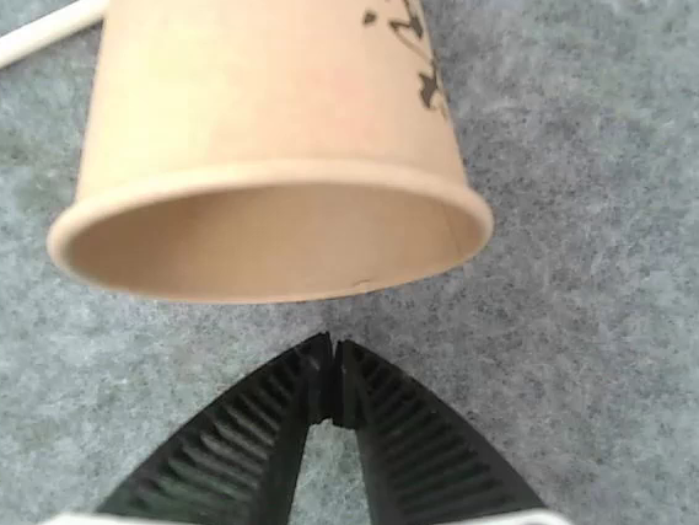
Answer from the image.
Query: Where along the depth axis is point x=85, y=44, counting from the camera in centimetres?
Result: Its depth is about 13.7cm.
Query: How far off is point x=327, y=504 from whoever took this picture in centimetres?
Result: The camera is 13.1cm from point x=327, y=504.
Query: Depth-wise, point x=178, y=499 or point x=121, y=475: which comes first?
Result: Pretty sure it's point x=178, y=499.
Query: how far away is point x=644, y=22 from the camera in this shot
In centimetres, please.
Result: Approximately 13.9cm.
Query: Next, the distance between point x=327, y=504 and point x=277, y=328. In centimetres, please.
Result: About 4.2cm.
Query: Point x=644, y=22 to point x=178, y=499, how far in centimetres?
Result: About 14.8cm apart.
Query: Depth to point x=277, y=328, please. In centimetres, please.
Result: Its depth is about 13.2cm.
